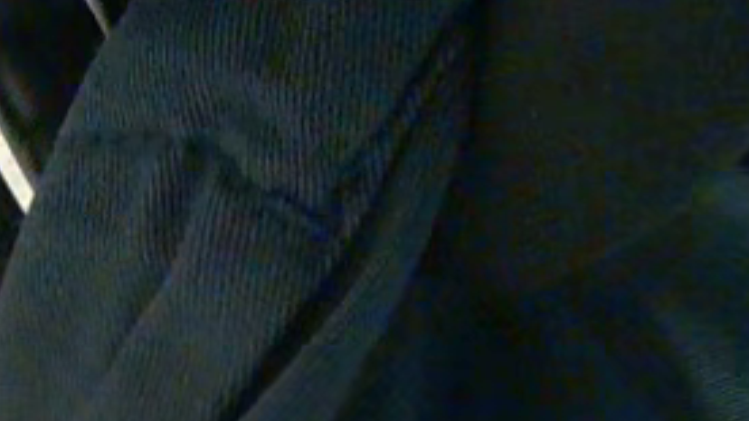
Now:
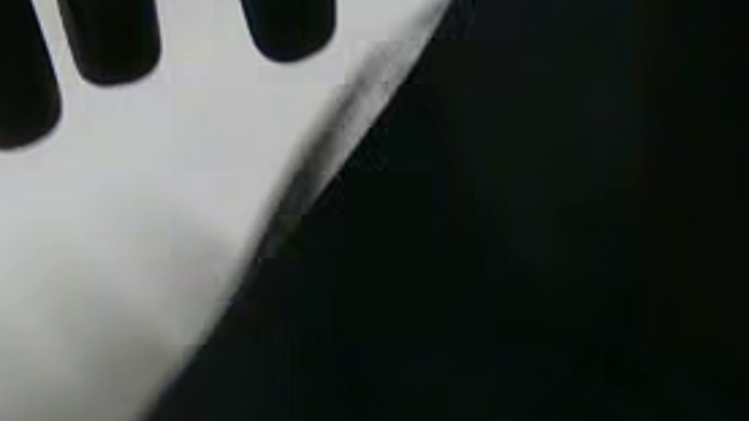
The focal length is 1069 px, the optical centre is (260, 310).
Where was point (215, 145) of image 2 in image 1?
out of view
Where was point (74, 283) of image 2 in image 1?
out of view
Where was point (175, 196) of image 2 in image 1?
out of view
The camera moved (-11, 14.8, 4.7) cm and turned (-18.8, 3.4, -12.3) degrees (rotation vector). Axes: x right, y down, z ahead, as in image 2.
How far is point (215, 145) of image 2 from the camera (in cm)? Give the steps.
In image 1: out of view, so can't triangulate
Estimated depth ≈ 36.4 cm
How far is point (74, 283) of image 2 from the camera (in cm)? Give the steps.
In image 1: out of view, so can't triangulate
Estimated depth ≈ 32.3 cm
